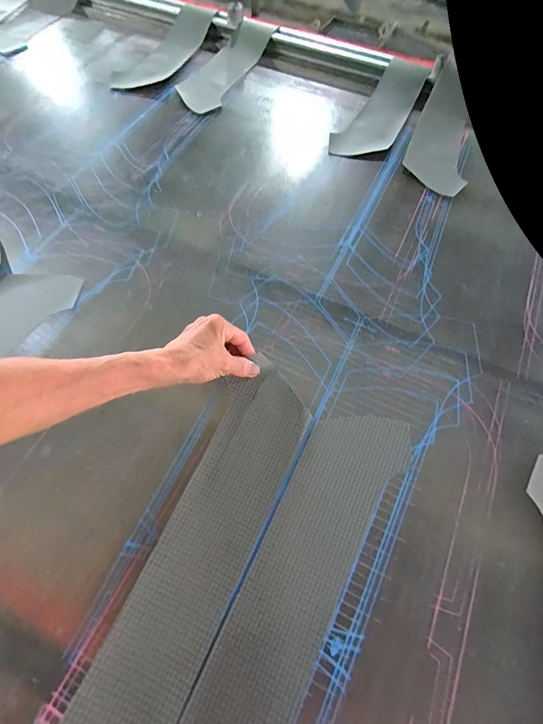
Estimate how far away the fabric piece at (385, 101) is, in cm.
70.6
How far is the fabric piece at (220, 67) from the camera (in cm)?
77.1
